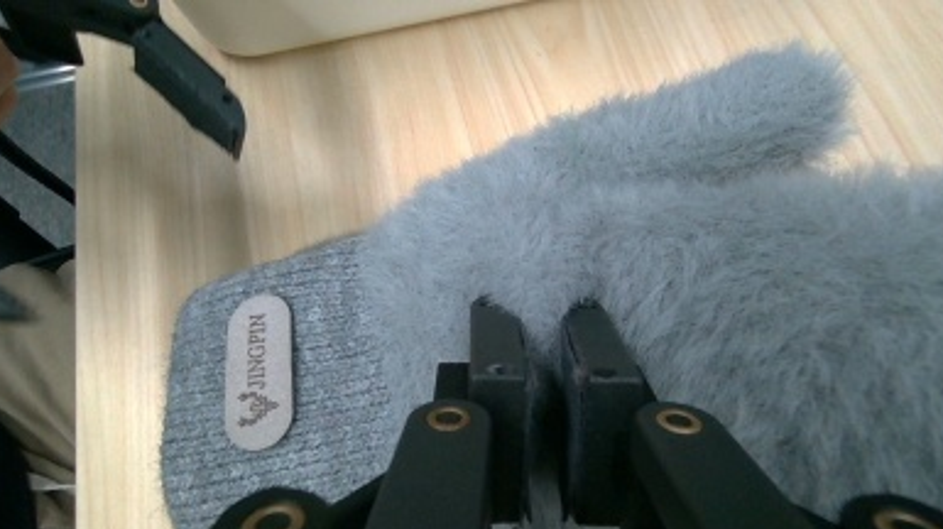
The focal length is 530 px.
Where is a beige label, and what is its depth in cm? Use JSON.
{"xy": [260, 368], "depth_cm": 21.8}
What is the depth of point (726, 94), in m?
0.18
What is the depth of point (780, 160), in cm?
17.4
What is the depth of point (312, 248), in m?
0.23
